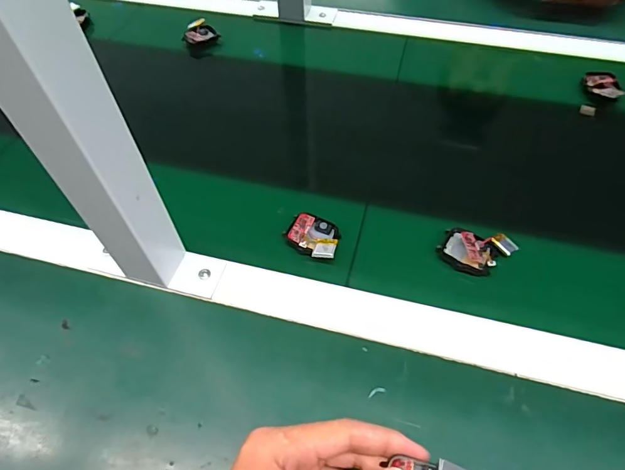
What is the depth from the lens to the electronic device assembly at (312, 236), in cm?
39.6
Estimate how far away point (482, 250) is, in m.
0.381
